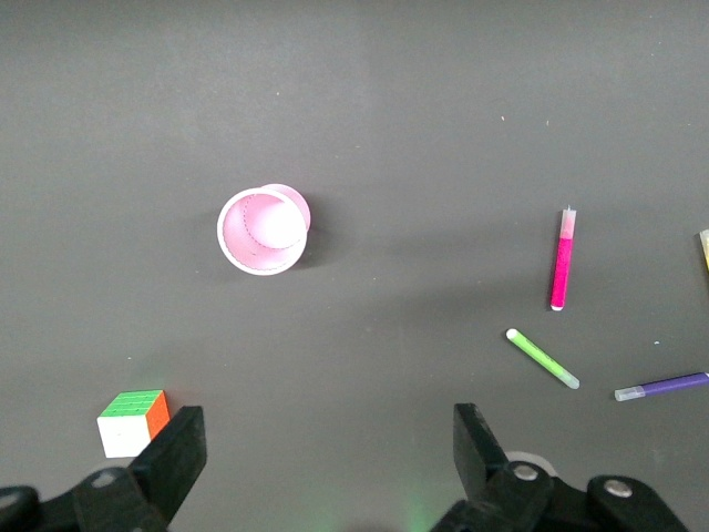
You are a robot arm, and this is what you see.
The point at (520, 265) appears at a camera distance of twenty-two inches.
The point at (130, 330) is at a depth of twenty-two inches.
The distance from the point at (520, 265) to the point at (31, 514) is twenty-one inches.
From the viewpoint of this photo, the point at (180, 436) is five inches away.
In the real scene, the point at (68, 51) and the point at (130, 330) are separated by thirteen inches, point to point.
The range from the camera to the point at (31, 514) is four inches.
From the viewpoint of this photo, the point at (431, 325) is twenty-three inches away.
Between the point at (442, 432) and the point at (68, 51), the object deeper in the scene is the point at (442, 432).
